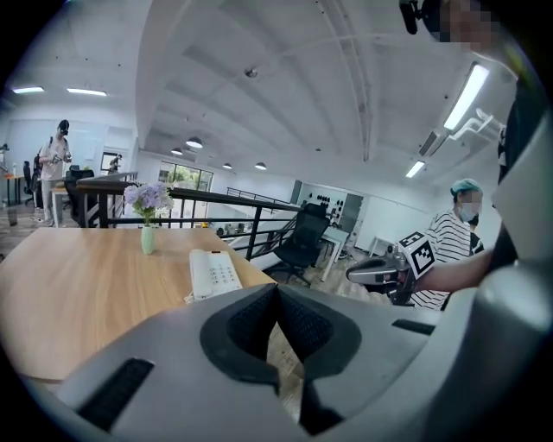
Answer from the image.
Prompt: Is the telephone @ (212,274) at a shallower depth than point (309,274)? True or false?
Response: true

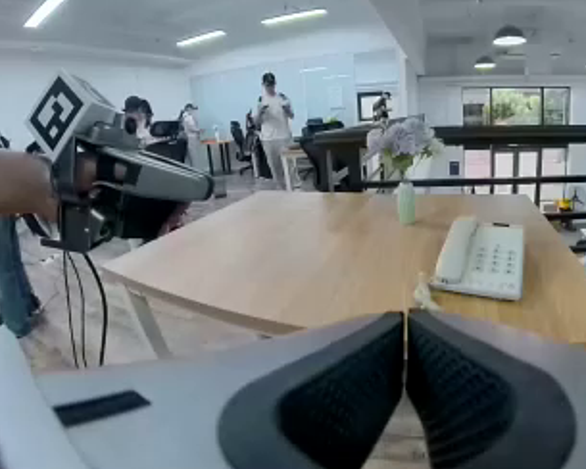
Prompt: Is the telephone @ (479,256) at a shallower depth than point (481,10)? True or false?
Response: true

